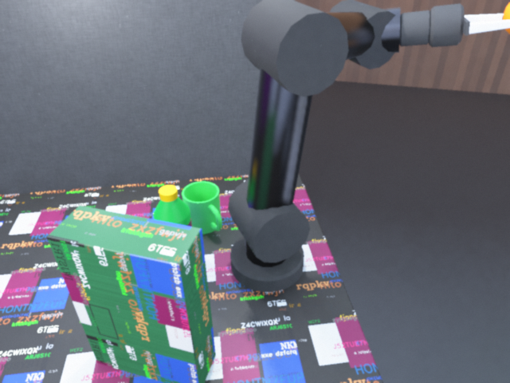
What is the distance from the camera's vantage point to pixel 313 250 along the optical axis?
789mm

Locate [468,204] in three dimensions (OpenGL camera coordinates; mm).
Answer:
(1074, -66, -2080)

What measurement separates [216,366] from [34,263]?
411 mm

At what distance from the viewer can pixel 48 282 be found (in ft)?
2.392

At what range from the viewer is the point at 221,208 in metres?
0.898

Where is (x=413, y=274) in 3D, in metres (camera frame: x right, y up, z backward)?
(0.652, -0.340, -1.703)

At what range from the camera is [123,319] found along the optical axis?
511mm

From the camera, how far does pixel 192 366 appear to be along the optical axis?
1.732ft

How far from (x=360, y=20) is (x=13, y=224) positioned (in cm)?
78.4

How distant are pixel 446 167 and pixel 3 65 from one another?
86.50 inches

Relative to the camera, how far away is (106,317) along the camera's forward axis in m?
0.520

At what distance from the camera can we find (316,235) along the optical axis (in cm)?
82.2

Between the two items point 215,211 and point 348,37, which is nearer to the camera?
point 348,37

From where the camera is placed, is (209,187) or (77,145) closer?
(209,187)

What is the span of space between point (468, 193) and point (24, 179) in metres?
2.030

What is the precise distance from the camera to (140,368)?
0.571m

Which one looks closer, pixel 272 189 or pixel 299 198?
pixel 272 189

